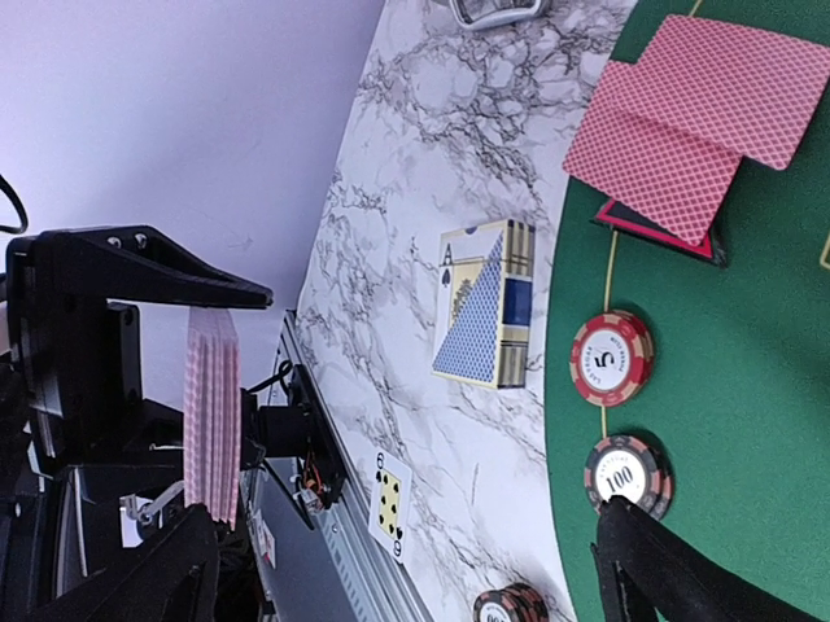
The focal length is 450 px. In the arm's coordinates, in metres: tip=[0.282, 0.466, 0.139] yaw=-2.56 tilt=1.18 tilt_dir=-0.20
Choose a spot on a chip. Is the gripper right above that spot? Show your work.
Chip: at (620, 467)
Spot straight below the gripper: (659, 470)
Error right in the picture ~ -0.020 m
Error up in the picture ~ 0.001 m
Picture right, in the arm's axes = (cos(yaw), sin(yaw)) = (cos(-2.56), sin(-2.56)) = (-0.836, -0.549)
Picture up, in the arm's axes = (-sin(yaw), cos(yaw)) = (0.549, -0.836)
Move = error right * picture right + error up * picture up = -0.020 * (-0.836, -0.549) + 0.001 * (0.549, -0.836) = (0.017, 0.010) m
Target = tip + move = (0.282, 0.466) + (0.017, 0.010) = (0.299, 0.476) m
Distance to move = sqrt(0.017**2 + 0.010**2) = 0.01972 m
Lined up (within 0.02 m)? 0.01972 < 0.02, so yes
